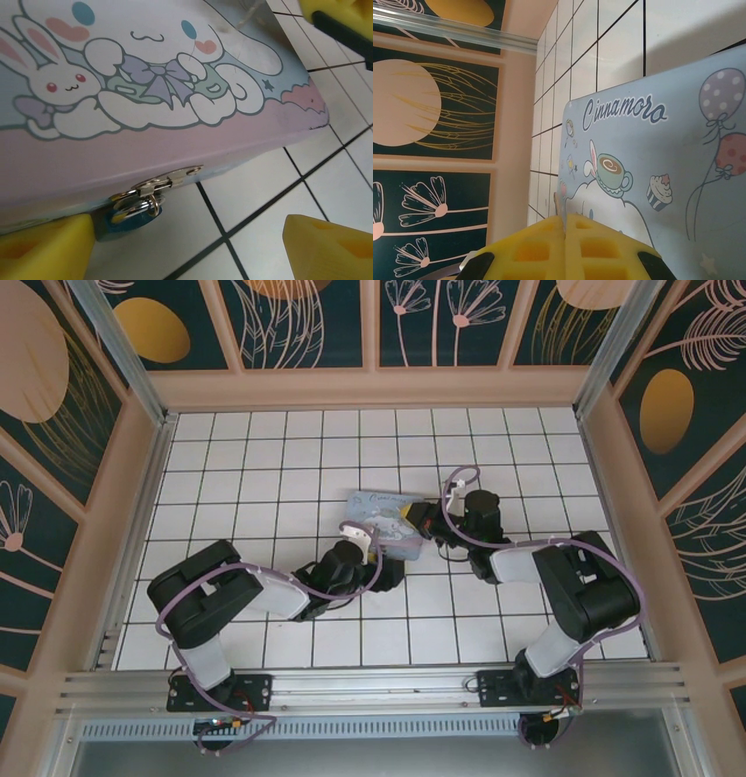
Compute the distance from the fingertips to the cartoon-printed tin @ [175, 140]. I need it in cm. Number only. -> 5.0
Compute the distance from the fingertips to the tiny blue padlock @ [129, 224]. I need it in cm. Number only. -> 3.0
